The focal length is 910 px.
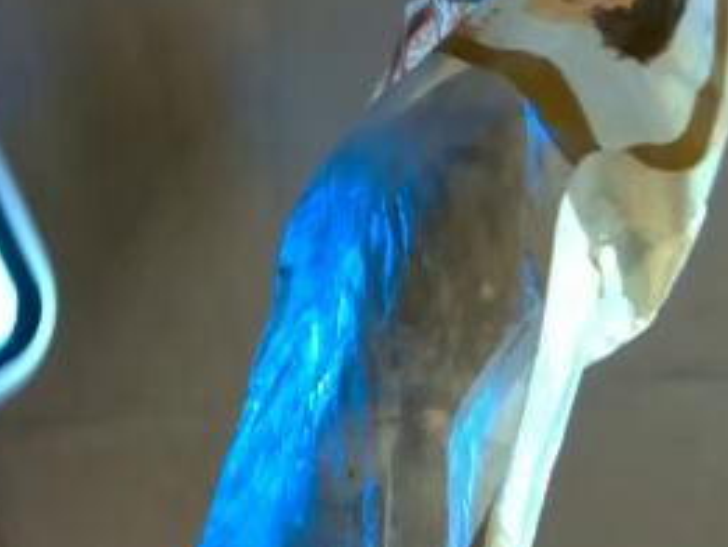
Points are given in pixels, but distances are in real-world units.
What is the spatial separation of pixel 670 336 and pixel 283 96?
135 millimetres

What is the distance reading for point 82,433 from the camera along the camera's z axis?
12.91 inches

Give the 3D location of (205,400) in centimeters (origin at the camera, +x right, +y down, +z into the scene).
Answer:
(-5.3, 4.3, 31.1)

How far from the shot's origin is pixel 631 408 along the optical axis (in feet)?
0.880

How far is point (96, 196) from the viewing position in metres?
0.301

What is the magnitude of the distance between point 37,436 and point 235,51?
0.156m

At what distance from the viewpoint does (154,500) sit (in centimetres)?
32.9

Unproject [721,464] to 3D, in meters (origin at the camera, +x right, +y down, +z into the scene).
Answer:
(0.110, 0.059, 0.265)

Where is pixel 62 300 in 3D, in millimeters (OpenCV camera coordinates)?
(-100, 9, 315)

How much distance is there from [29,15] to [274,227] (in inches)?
3.84

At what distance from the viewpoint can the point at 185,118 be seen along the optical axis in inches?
11.26

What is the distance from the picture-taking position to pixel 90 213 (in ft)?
0.994

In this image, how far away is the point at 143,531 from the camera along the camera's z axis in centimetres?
33.3

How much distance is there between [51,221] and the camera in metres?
0.307

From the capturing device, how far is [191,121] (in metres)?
0.286
